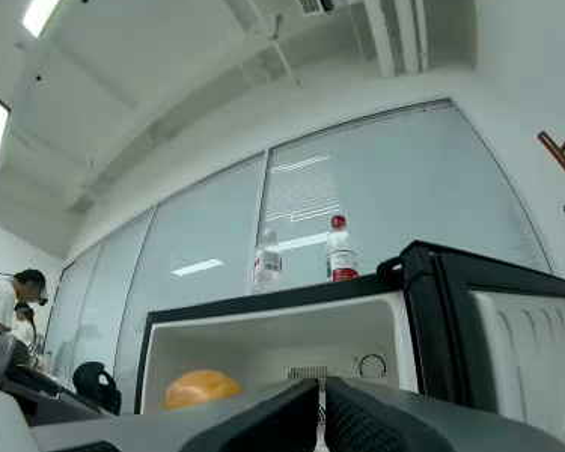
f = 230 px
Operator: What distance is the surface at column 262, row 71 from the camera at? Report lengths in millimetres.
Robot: 1938 mm.
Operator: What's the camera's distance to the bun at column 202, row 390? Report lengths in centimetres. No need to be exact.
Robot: 17 cm.
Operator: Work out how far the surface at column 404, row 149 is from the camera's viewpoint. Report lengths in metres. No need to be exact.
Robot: 0.91 m.
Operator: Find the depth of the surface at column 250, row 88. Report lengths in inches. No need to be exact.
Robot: 84 in.
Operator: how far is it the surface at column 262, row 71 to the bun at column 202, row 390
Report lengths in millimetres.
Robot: 2349 mm.
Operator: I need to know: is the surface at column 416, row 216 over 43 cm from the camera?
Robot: Yes.
